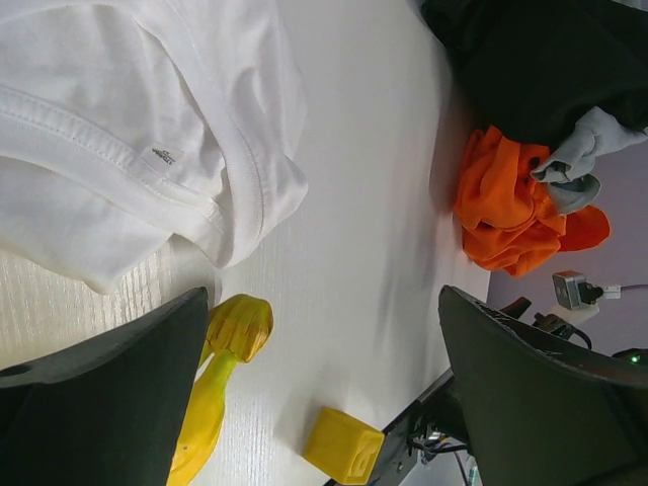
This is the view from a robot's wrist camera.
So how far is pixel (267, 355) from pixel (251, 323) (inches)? Best guess: 4 in.
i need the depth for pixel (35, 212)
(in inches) The camera is 6 in from pixel (35, 212).
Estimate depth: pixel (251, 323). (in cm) 25 cm.
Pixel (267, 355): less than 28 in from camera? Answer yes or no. yes
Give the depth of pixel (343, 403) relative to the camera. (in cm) That's 45 cm.
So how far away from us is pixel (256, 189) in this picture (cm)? Maybe 24 cm.
